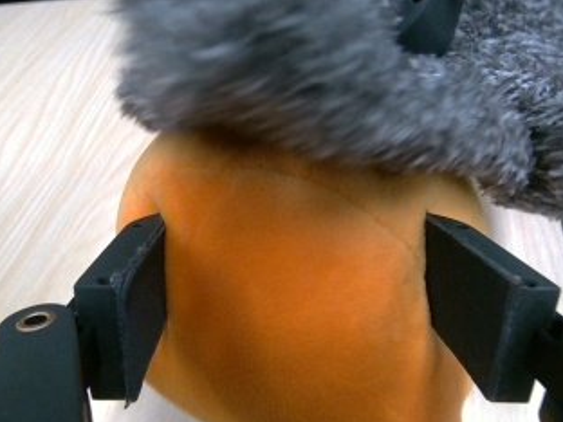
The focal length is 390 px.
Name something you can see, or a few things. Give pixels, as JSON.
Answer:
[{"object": "grey fuzzy cloth", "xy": [347, 78]}]

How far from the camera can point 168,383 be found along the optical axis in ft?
0.313

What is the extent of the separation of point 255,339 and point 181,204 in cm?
3.4

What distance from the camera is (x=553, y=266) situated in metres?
0.186

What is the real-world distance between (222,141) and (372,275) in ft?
0.137

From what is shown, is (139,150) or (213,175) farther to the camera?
(139,150)

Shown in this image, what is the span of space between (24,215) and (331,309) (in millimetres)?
240

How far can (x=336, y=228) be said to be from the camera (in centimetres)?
8.1

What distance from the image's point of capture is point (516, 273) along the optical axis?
0.227ft

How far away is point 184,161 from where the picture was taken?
0.086 metres

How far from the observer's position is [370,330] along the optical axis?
0.081 metres

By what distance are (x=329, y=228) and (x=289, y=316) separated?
0.020m

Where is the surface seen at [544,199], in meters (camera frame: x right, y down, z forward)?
(0.068, -0.003, 0.106)

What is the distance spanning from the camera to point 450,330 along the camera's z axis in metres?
0.082

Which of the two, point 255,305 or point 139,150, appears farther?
point 139,150

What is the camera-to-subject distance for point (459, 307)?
0.080m

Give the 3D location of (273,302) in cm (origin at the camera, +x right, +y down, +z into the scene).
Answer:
(-0.2, 1.9, 8.1)
